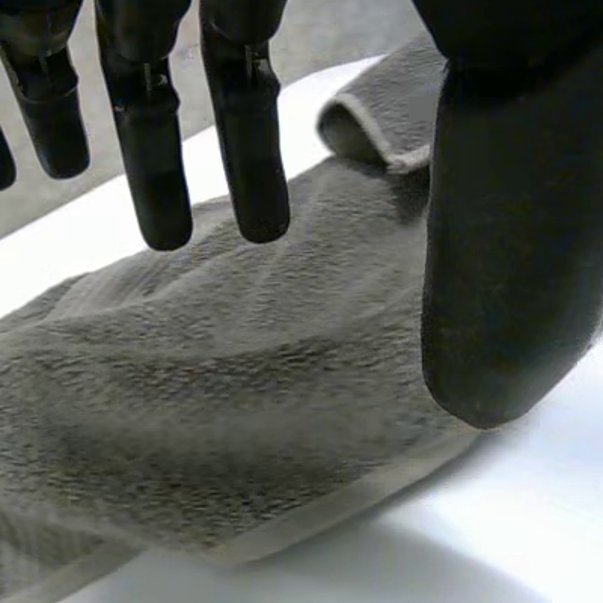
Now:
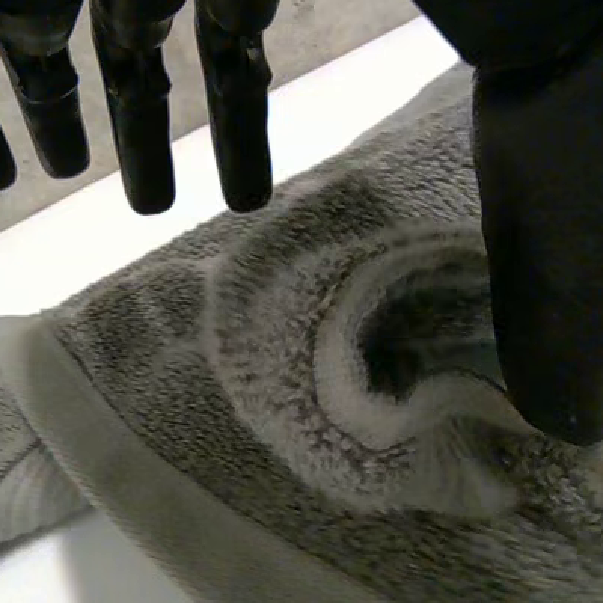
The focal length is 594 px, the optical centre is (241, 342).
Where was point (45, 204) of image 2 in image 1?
out of view
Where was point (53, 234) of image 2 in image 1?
out of view
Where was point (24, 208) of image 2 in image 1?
out of view
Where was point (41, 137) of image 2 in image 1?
on the gripper
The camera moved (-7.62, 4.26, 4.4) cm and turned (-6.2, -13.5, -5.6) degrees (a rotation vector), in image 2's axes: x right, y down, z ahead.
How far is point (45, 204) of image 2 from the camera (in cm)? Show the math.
Same point in image 1: out of view, so can't triangulate
Depth ≈ 64.3 cm
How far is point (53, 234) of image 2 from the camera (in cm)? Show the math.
Same point in image 1: out of view, so can't triangulate
Depth ≈ 54.6 cm
